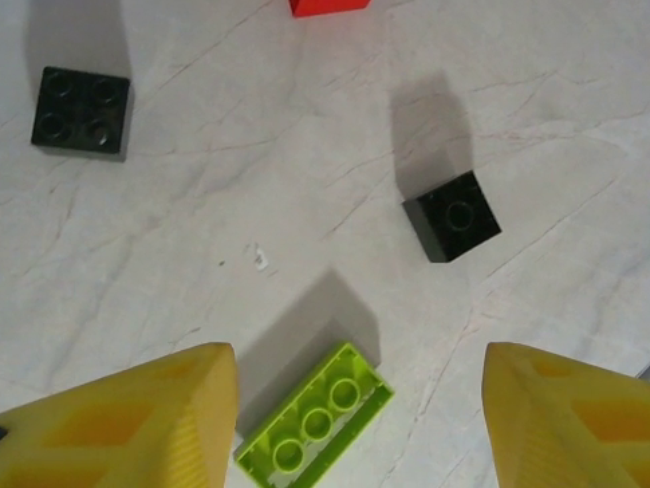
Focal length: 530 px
> Is the strip of image to the left of the black lego cube located at (x=450, y=217) wider than the strip to its right?
Yes.
> Should a gripper that must stay clear of the lime-green studded plastic brick located at (x=292, y=449) avoid moving right from the black lego cube located at (x=450, y=217), as seen by the camera?
No.
> Zoomed in at the bottom of this image and scrolling up, which of the lime-green studded plastic brick located at (x=292, y=449) or the black lego cube located at (x=450, y=217) comes into view first?
The lime-green studded plastic brick.
